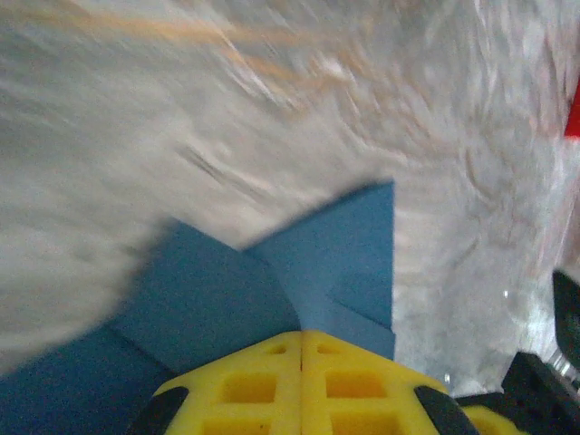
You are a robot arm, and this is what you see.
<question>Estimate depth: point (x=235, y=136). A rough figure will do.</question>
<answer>I'd estimate 3 inches.</answer>
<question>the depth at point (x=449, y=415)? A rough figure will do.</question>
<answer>About 2 inches from the camera.</answer>
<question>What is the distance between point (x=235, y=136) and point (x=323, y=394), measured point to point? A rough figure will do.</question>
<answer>I'd say 2 inches.</answer>
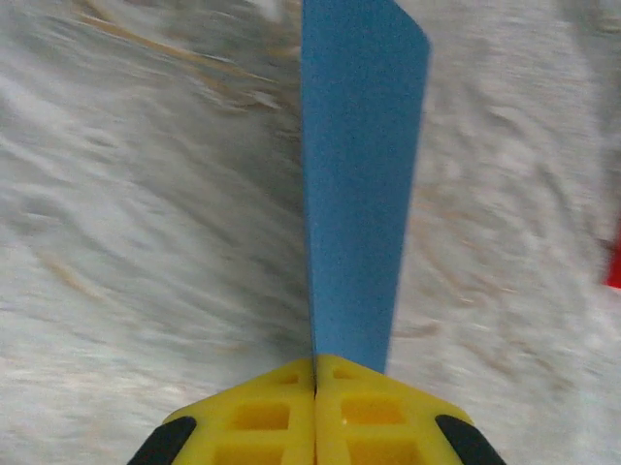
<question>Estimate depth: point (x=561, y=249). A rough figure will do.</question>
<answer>I'd estimate 7 inches.</answer>
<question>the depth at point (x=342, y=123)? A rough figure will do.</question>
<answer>About 6 inches from the camera.</answer>
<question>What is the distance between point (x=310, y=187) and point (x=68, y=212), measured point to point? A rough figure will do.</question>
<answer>I'd say 3 inches.</answer>
